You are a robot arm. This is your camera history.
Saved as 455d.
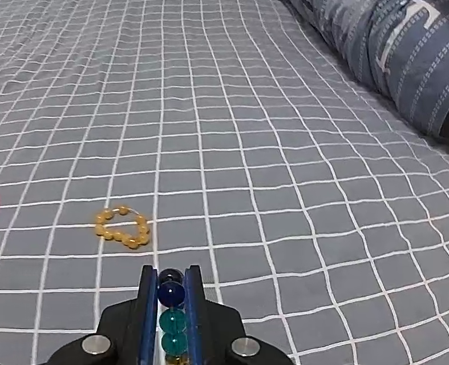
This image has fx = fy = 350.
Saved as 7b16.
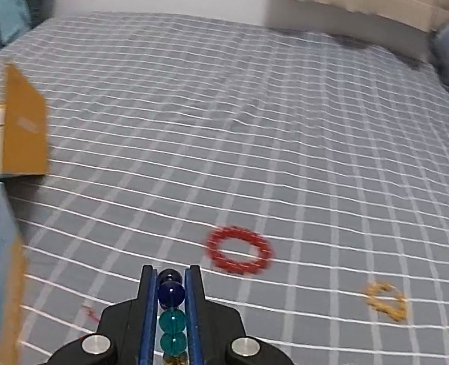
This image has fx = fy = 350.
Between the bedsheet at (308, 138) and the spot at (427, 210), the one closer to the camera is the spot at (427, 210).
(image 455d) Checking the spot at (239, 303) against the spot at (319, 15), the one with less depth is the spot at (239, 303).
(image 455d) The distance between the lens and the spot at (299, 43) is 0.76 m.
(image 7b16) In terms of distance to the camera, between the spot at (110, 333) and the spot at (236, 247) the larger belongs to the spot at (236, 247).
